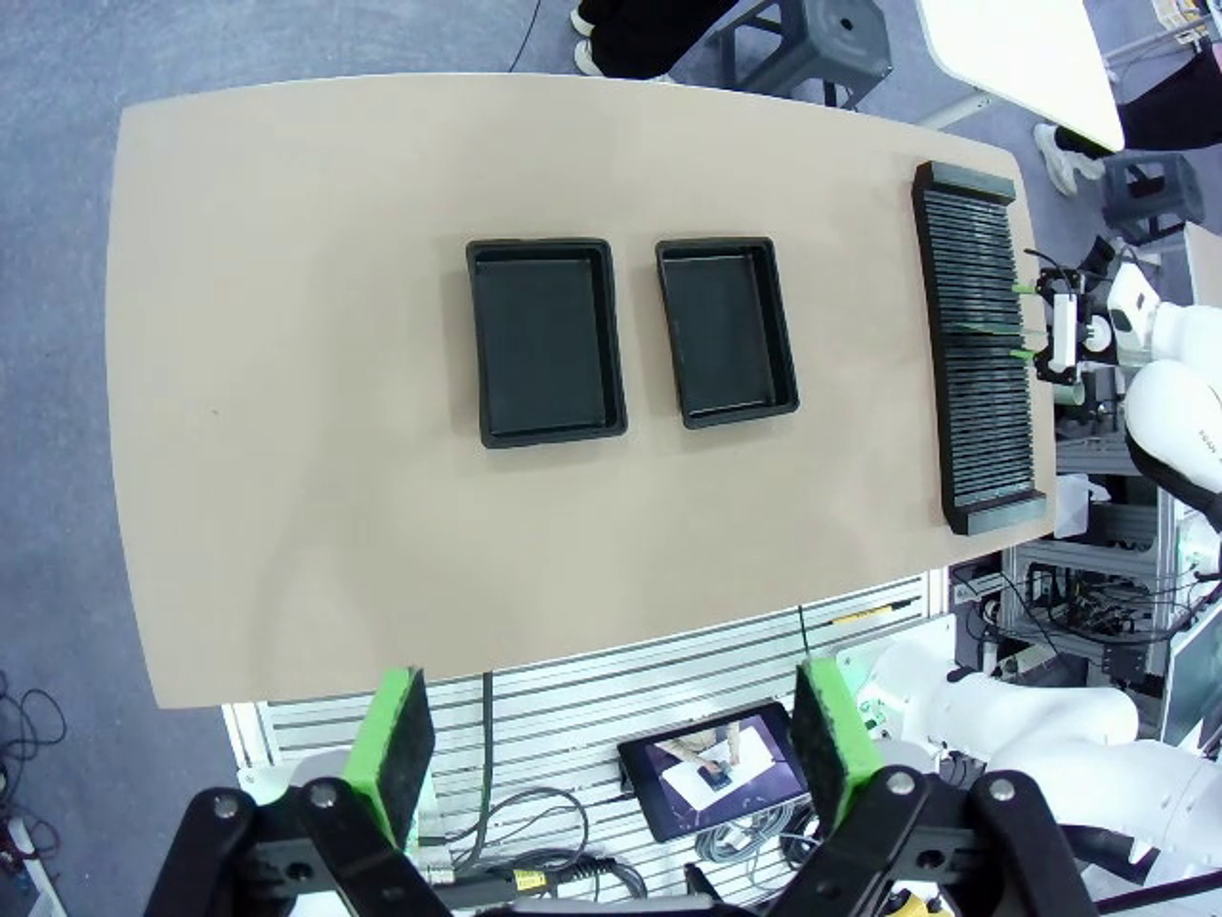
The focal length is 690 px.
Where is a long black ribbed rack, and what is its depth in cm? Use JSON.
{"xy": [982, 386], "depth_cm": 81.8}
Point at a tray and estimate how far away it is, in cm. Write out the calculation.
Location: (545, 291)
Edge pixels: (539, 242), (554, 442)
Span in pixels = √((554 - 539)² + (442 - 242)²) = 201 px
Actual span ≈ 19.0 cm
Depth = focal length × actual span / span in pixels = 690 × 19.0 / 201 = 65.2 cm
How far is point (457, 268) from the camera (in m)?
0.618
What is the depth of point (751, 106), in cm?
71.4
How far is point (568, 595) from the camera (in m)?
0.668
